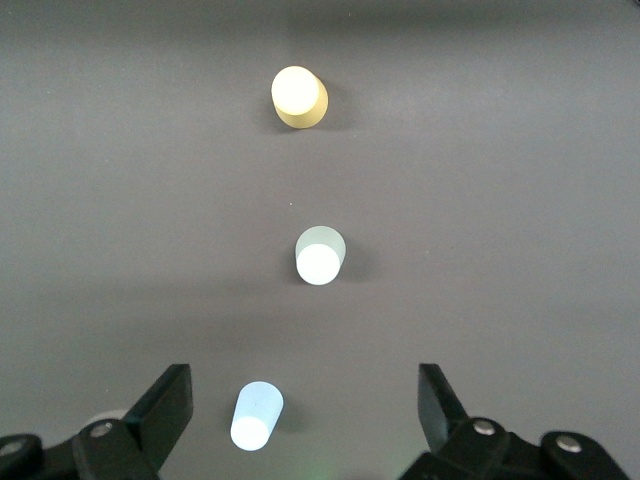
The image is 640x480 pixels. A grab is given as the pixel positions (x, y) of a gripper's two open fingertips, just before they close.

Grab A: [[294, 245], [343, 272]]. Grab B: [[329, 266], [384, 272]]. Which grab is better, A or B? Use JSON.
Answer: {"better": "A", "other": "finger_hits_object"}

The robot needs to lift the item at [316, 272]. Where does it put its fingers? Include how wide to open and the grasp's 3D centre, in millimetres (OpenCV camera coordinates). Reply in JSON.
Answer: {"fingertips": [[291, 252], [347, 259]], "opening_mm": 75, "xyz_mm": [-4, 19, 521]}

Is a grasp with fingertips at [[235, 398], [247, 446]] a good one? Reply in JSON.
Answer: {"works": true}

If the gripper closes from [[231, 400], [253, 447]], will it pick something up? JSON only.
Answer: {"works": true}

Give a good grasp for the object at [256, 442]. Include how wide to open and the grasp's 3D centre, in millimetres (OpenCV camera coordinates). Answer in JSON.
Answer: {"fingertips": [[228, 412], [280, 427]], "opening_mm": 83, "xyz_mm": [-104, 274, 592]}

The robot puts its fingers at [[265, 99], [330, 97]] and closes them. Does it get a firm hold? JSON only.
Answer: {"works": true}

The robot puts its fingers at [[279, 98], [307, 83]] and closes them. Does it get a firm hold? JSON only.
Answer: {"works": false, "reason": "too_narrow"}

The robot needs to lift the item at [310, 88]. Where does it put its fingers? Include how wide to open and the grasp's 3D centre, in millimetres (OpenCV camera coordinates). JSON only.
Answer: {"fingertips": [[271, 116], [325, 81]], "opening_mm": 81, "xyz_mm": [-31, -183, 495]}

